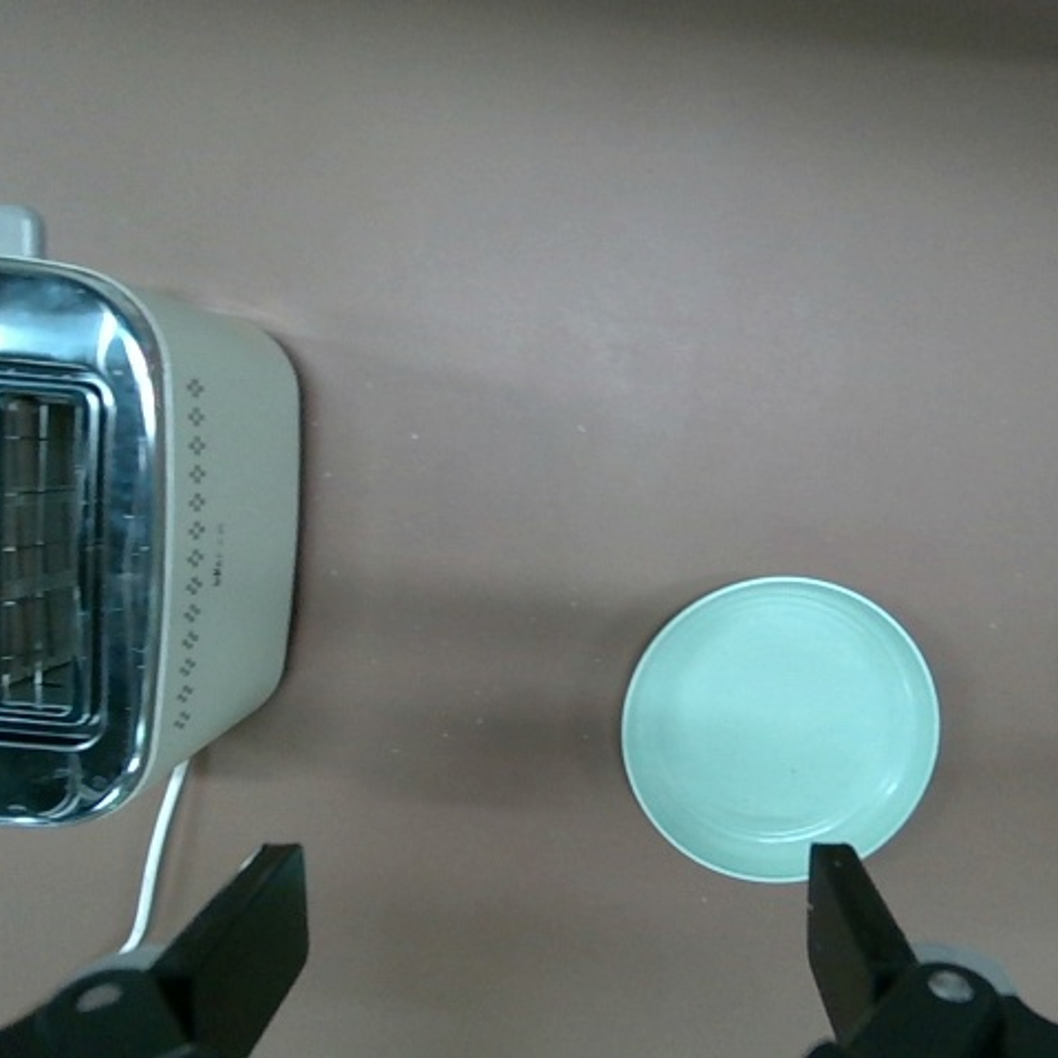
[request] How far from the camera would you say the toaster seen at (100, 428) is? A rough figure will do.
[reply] ~36 centimeters
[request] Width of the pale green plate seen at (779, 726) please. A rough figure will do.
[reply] ~20 centimeters
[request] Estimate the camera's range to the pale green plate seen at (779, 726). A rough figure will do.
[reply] ~55 centimeters
